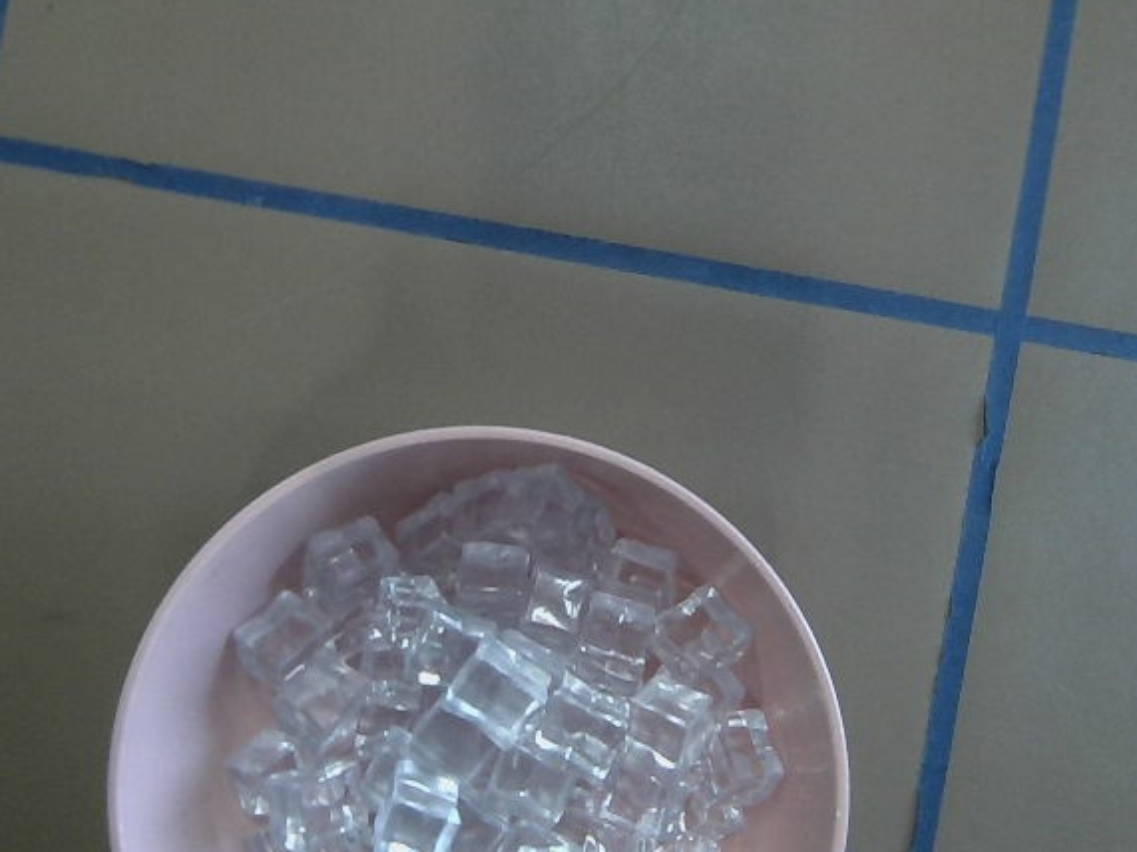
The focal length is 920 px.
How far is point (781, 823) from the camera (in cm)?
28.2
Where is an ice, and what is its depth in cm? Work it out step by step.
Location: (419, 821)
Edges: (380, 809), (453, 835)
Size in pixels = sqrt((453 - 380)**2 + (835 - 809)**2) = 77 px
Physical size ~ 2.2 cm
Depth = focal length * physical size / size in pixels = 920 * 2.2 / 77 = 26.3 cm
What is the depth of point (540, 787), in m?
0.29
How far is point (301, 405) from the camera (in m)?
0.35
